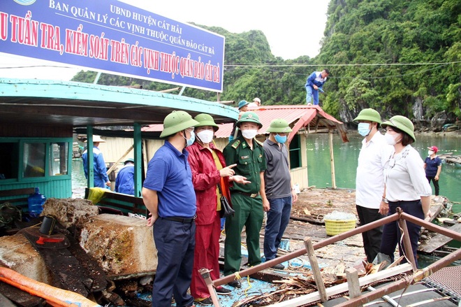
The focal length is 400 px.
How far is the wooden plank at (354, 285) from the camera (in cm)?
270.3
